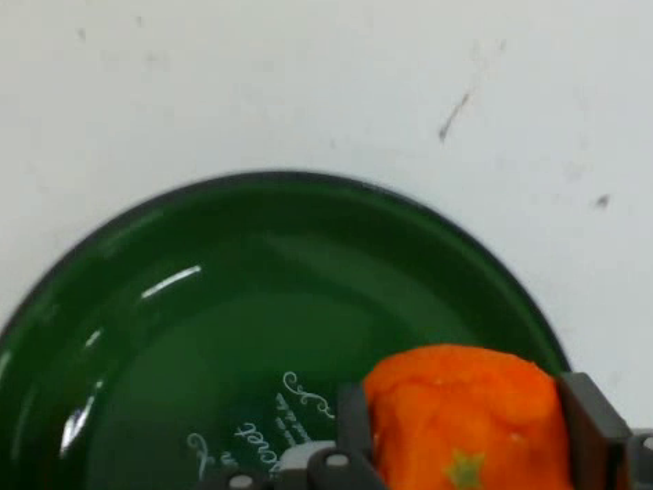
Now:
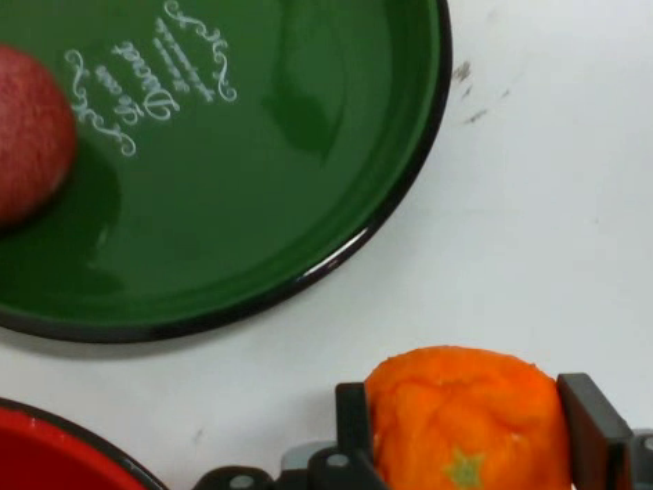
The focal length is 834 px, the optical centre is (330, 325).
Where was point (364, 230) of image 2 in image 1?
out of view
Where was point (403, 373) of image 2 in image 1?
moved
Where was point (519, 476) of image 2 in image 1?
moved
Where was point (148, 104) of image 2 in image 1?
out of view
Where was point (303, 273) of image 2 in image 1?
out of view
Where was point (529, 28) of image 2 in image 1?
[652, 391]
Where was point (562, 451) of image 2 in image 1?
moved
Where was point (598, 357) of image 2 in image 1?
out of view
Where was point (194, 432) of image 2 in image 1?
out of view
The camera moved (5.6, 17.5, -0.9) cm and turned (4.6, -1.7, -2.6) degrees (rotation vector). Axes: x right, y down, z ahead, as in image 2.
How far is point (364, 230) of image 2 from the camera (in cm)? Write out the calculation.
In image 1: out of view, so can't triangulate
Estimated depth ≈ 27.8 cm
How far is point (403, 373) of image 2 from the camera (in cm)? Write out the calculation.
In image 1: it moved, so can't triangulate
Estimated depth ≈ 19.7 cm
